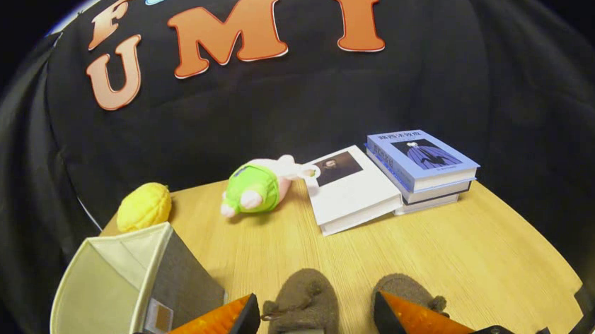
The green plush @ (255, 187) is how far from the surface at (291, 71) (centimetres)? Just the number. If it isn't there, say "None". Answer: 45.9
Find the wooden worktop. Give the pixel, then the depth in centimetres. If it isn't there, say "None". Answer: (493, 256), 25.4 cm
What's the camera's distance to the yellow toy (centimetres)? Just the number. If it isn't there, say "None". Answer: 48.5
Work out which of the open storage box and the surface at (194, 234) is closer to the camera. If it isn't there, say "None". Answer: open storage box
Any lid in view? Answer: no
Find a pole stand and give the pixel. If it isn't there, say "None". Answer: None
